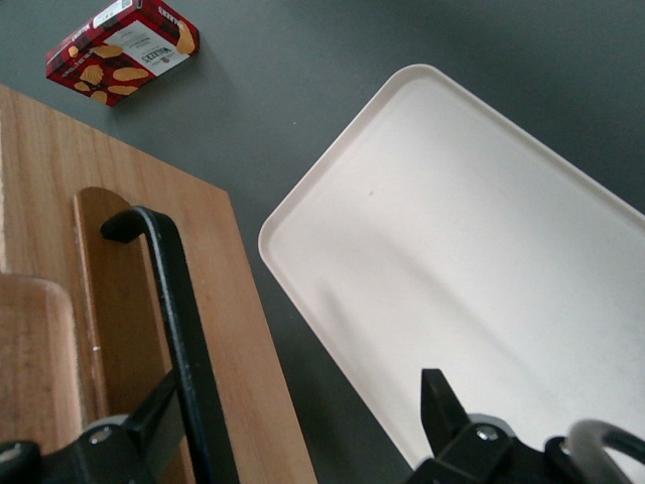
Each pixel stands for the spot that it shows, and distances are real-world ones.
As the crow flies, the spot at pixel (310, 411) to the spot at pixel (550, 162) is 12.6in.
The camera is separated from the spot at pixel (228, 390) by 7.5in.
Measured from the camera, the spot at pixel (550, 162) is 12.9in away.
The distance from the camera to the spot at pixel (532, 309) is 12.4in.
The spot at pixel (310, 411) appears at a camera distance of 15.3in.
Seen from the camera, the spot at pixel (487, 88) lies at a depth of 14.2in.
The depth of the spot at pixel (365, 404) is 14.4in.
